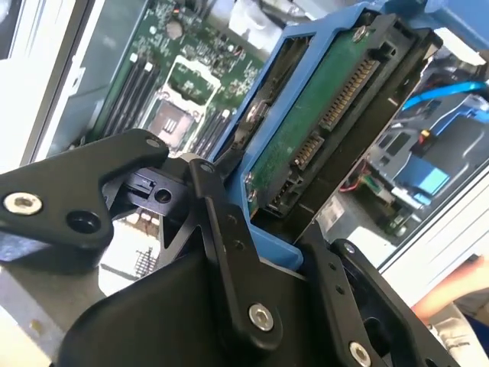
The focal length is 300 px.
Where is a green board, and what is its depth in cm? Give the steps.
Location: (335, 68)
Edge pixels: (256, 191), (353, 41)
Apparent span = √((353 - 256)² + (191 - 41)²) = 179 px
Actual span ≈ 6.8 cm
Distance from the camera = focal length · actual span / apparent span = 300 · 6.8 / 179 = 11.4 cm
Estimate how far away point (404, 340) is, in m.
0.089
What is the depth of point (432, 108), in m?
0.327
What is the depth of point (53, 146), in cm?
33.1
